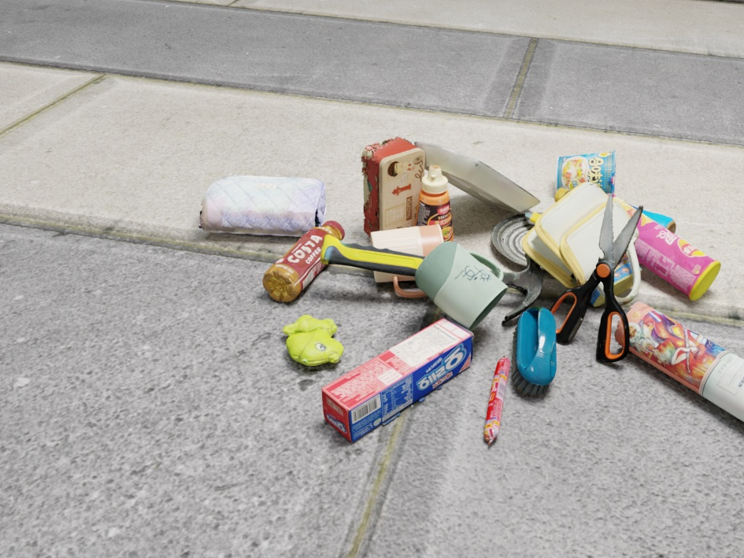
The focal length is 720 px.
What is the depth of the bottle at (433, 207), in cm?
116.0
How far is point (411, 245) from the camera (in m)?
1.063
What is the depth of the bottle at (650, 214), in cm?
125.5
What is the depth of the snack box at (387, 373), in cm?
90.6
